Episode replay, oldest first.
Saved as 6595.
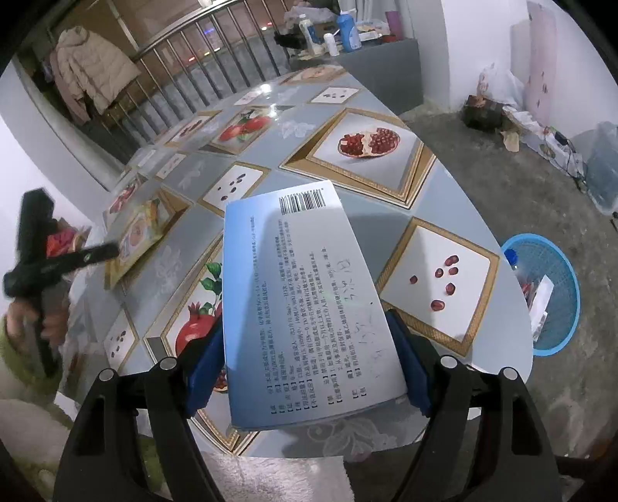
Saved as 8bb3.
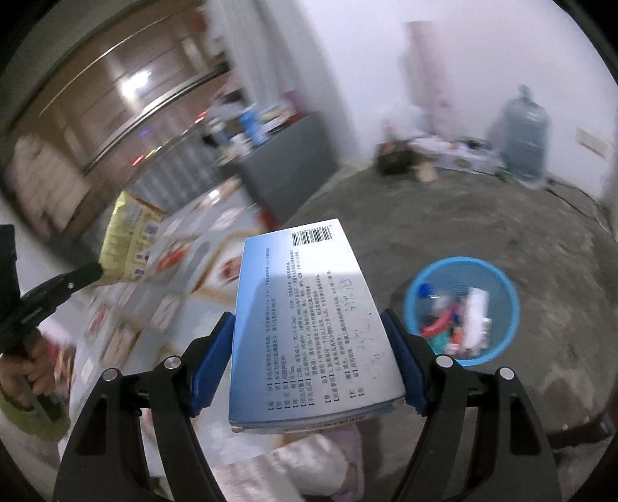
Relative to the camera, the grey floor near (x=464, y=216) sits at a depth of 79.5 cm.
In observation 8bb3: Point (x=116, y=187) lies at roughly 174.0 cm from the camera.
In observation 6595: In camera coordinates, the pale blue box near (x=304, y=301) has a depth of 10.2 cm.
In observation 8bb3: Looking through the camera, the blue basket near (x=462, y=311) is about 45.8 cm away.
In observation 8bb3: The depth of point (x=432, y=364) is 7.0 cm.
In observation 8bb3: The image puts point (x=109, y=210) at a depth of 178.5 cm.
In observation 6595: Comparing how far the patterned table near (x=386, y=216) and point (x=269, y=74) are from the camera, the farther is point (x=269, y=74).
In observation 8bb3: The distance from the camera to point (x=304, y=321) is 11.0 cm.
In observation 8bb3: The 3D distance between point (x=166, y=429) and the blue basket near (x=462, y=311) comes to 58.3 cm.
